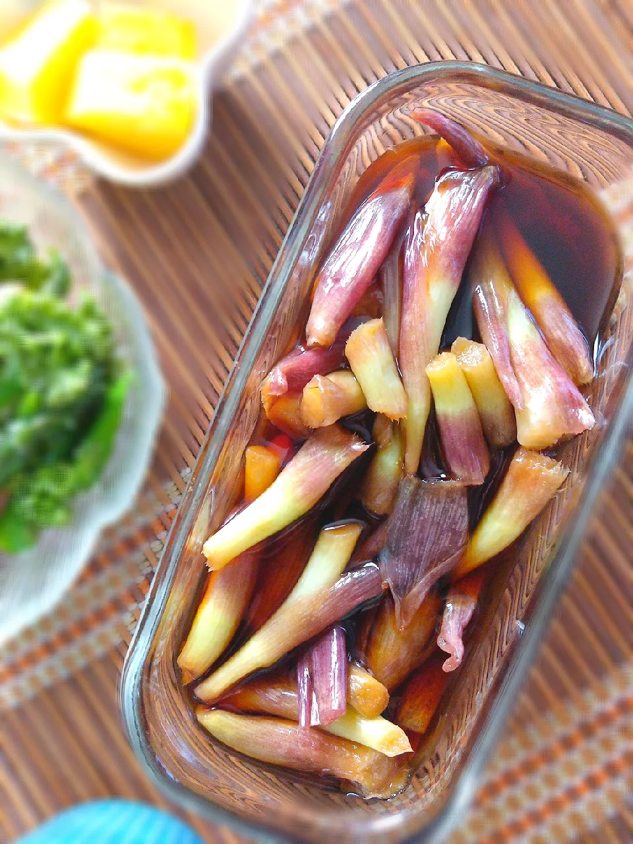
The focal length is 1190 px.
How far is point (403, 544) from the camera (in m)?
0.264
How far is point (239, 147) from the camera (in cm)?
35.2
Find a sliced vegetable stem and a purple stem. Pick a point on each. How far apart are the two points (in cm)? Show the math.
Sliced vegetable stem: at (436, 283), depth ~ 26.3 cm
Purple stem: at (328, 676), depth ~ 26.4 cm
Gap across the image ~ 9.0 cm
Depth gap = 26.4 - 26.3 = 0.1 cm
Straight-line distance = sqrt(gap across the image**2 + depth gap**2) = sqrt(9.0**2 + 0.1**2) = 9.0 cm
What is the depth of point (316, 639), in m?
0.270
